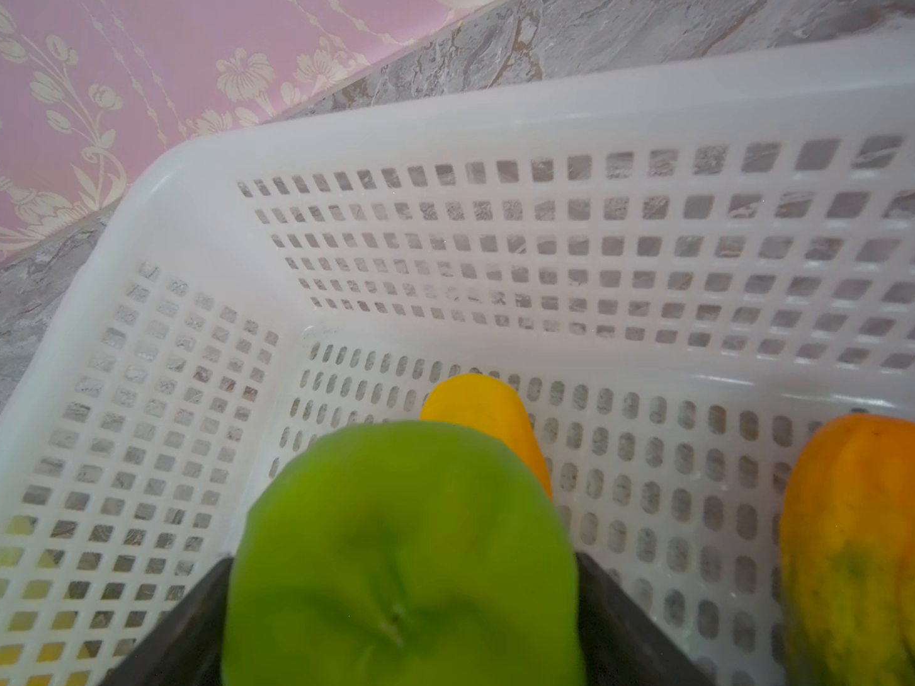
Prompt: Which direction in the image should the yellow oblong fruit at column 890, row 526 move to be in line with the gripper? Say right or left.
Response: left

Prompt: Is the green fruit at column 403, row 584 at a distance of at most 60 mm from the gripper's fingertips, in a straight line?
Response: yes

